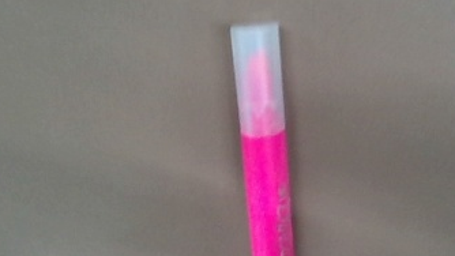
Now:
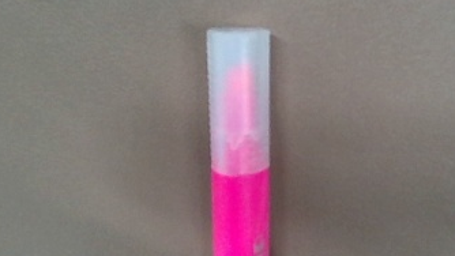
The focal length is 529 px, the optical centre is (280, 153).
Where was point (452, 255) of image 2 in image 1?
[419, 189]
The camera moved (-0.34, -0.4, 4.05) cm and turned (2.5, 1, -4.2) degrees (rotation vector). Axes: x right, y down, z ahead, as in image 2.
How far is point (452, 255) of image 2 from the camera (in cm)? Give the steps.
Same point in image 1: (419, 189)
Lens distortion: small
Without the rotation = (419, 189) rotated by (-2.5, -1, 4.2) degrees = (406, 222)
Shift in x = 406 - 452 = -46 px
Pixels from centre = 406 - 280 = 126 px
Depth = (focal length * move right - pixels from centre * move ahead) / shift = (529 * (-0.34) - 126 * 4.05) / (-46) = (-179.86 - 510.3) / (-46) = -690.16 / (-46) = 15.0 cm
